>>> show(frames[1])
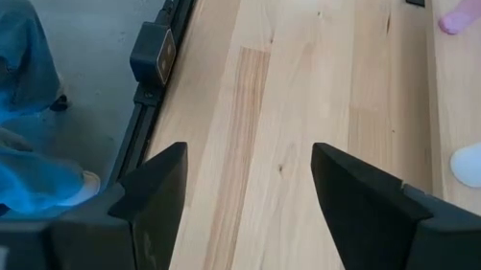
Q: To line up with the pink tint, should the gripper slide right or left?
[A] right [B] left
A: A
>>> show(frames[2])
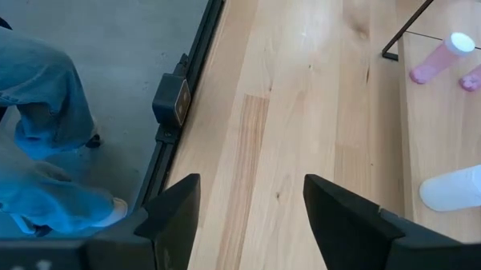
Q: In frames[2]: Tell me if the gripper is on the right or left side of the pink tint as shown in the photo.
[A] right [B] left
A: B
